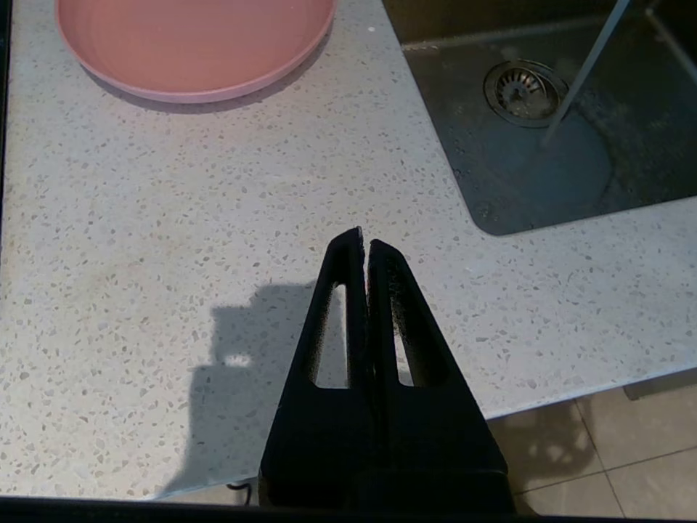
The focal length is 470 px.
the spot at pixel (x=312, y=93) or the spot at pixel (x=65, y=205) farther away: the spot at pixel (x=312, y=93)
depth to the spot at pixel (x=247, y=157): 12 in
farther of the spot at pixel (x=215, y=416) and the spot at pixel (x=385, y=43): the spot at pixel (x=385, y=43)
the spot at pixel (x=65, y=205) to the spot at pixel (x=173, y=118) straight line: 4 in
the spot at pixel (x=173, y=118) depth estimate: 12 in
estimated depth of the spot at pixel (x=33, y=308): 10 in
